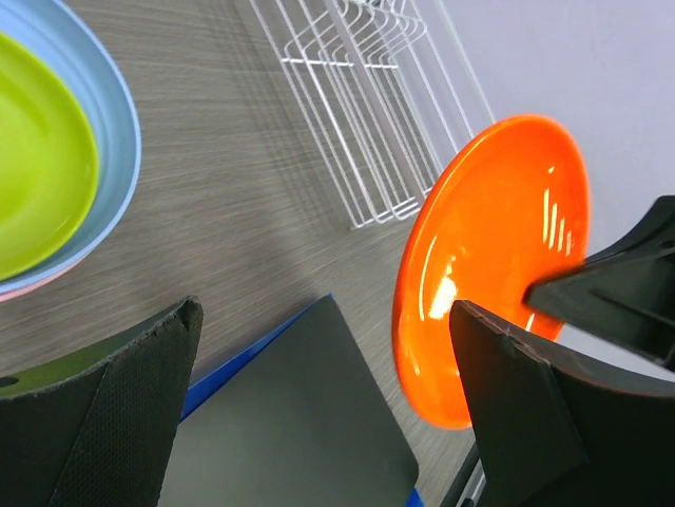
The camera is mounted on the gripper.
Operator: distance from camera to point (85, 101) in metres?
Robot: 0.271m
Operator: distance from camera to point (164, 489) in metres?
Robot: 0.243m
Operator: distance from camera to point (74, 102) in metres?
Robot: 0.247m
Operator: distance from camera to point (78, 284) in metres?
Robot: 0.255m
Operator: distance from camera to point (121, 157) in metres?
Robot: 0.268m
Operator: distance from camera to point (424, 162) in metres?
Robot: 0.657m
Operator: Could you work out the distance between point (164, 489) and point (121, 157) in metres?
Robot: 0.207m
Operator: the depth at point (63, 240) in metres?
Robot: 0.226m
